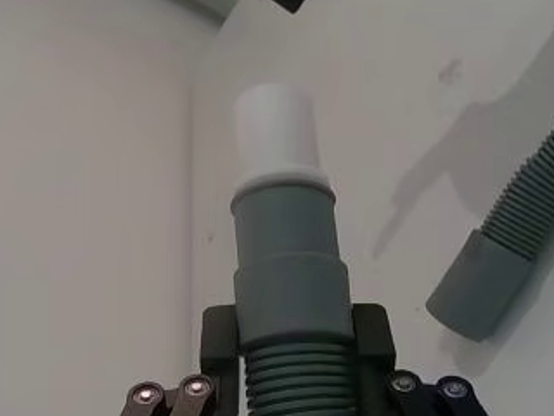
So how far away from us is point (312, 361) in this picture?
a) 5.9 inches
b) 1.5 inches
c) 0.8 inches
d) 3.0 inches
a

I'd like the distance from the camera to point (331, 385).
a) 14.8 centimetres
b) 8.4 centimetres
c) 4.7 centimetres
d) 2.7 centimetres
a

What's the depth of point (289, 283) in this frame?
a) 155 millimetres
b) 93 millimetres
a

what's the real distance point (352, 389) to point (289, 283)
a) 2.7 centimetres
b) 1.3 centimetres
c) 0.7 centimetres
a

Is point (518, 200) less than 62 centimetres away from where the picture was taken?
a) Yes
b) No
a

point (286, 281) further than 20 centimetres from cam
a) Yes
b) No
b

